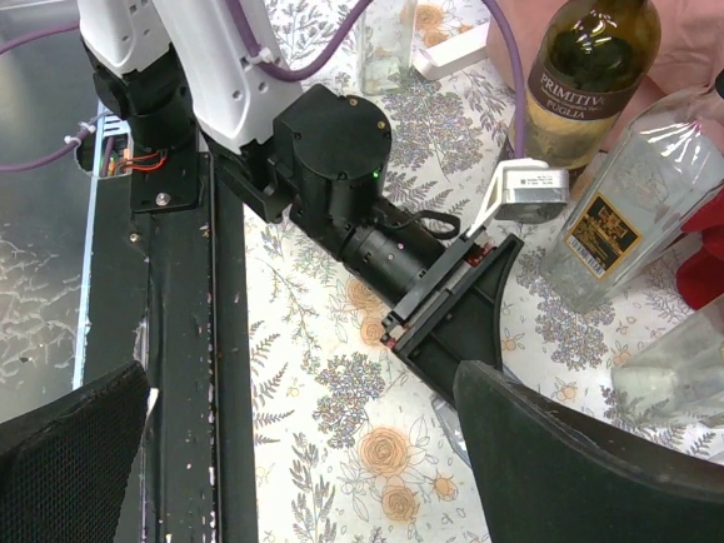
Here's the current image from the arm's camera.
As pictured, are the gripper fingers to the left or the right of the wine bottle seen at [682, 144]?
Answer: left
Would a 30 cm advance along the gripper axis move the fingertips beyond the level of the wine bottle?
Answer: yes
